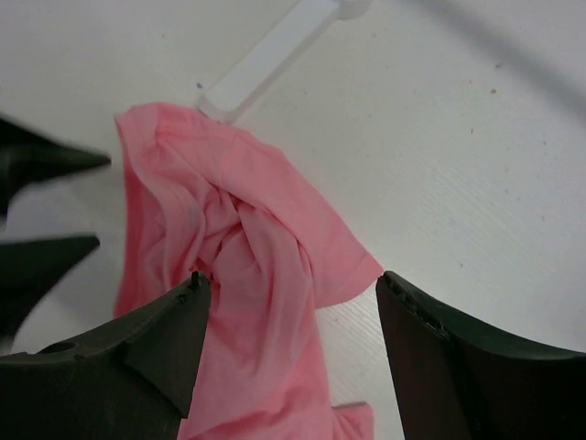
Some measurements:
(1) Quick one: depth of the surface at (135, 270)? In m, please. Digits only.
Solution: 0.311
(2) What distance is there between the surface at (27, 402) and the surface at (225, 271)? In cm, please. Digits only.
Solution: 20.6
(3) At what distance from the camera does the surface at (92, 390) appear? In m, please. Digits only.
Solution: 0.062
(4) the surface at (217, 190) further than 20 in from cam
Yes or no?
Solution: no
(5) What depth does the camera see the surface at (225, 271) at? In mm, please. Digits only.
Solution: 257
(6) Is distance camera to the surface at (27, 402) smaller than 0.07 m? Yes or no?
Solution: yes
